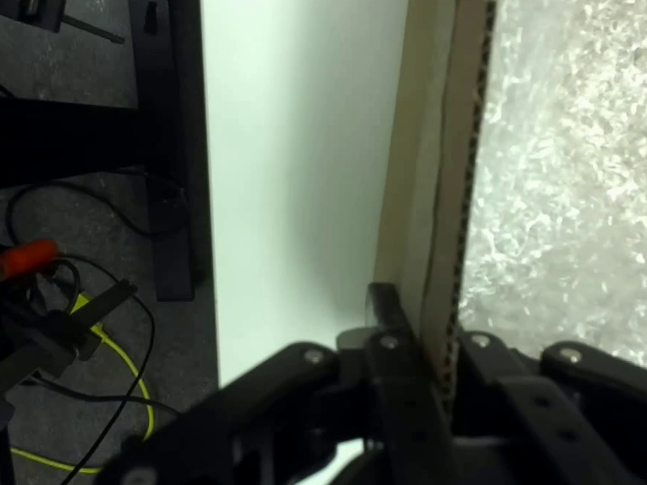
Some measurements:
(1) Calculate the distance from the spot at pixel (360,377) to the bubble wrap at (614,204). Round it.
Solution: It's about 15 centimetres.
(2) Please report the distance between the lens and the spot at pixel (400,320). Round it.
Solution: 14 centimetres from the camera.
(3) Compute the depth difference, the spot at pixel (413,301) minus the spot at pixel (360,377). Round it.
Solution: The spot at pixel (413,301) is 2 centimetres farther back.
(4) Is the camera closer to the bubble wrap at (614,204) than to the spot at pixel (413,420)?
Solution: No.
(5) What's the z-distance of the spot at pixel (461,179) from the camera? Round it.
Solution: Its depth is about 12 centimetres.
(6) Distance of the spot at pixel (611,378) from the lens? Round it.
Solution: Its depth is about 11 centimetres.
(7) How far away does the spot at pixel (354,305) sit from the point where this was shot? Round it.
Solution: 24 centimetres.
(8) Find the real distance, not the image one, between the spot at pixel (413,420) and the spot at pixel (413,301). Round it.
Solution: My estimate is 5 centimetres.
